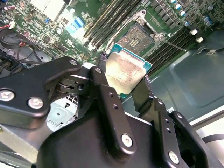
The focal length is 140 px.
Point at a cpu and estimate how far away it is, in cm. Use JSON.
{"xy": [128, 66], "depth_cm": 14.0}
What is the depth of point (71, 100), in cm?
27.4
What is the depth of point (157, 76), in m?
0.305
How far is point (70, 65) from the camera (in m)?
0.099
